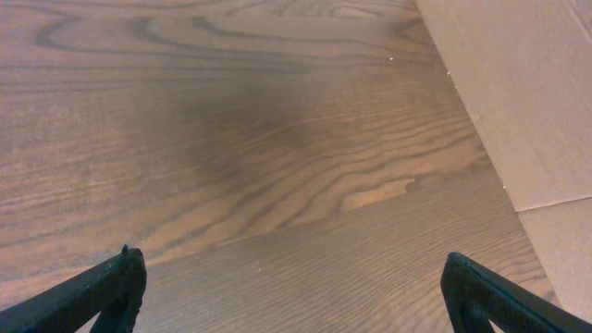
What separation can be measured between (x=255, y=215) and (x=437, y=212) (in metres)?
0.247

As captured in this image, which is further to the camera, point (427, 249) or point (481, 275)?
point (427, 249)

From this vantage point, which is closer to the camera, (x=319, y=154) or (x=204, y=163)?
(x=204, y=163)

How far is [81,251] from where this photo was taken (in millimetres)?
266

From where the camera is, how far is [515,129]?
433 mm

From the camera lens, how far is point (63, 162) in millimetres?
285

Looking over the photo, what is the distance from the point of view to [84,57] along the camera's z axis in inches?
12.75

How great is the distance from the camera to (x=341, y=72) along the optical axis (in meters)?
0.433

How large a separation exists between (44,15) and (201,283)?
1.098ft

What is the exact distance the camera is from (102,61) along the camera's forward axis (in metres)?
0.329

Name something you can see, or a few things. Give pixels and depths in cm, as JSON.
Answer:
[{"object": "beige board", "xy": [527, 92], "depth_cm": 41.3}]

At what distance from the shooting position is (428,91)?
0.477m

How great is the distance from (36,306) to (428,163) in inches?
17.34

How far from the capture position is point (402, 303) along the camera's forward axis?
0.341m

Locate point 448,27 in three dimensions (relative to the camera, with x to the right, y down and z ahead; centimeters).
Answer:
(26.0, -23.2, 50.0)

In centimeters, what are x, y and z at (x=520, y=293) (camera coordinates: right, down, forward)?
(5.2, 2.9, 6.8)

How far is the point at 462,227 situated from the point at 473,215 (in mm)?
29

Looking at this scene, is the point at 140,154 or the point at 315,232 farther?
the point at 315,232
